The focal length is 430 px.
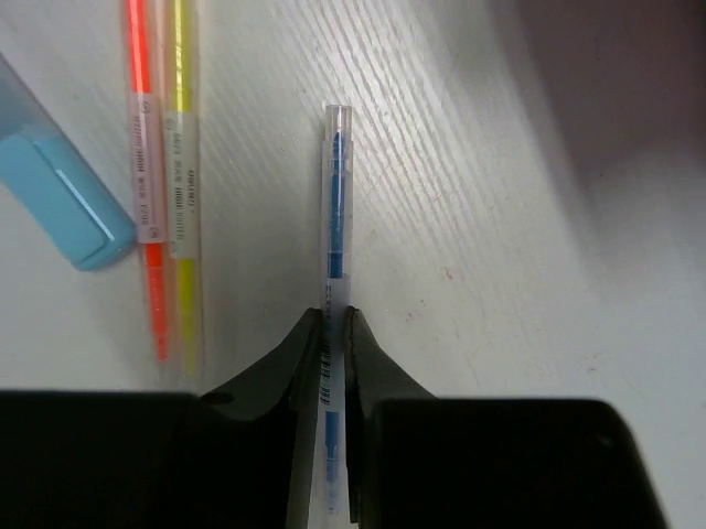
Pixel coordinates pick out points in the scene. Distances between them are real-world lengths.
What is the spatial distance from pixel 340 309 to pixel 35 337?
0.11 m

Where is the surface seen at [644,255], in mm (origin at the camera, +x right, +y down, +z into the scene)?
(115, -6, 169)

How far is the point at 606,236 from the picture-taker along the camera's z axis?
0.17m

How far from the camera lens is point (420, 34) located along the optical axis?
145 millimetres

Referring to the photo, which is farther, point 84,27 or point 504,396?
point 504,396

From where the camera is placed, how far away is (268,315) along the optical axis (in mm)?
163

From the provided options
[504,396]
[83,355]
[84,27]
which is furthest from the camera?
[504,396]

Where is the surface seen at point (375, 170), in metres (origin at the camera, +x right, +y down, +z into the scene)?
(0.008, -0.036, 0.154)

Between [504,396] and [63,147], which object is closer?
[63,147]

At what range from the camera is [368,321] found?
16.6 centimetres

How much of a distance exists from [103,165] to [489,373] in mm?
163

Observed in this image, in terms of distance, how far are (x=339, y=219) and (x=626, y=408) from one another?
14.8 centimetres

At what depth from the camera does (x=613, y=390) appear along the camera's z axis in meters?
0.18

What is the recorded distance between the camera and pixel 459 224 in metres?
0.16

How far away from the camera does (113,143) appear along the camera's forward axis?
145mm

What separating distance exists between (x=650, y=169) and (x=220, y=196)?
6.29 inches

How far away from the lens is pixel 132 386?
0.17 m
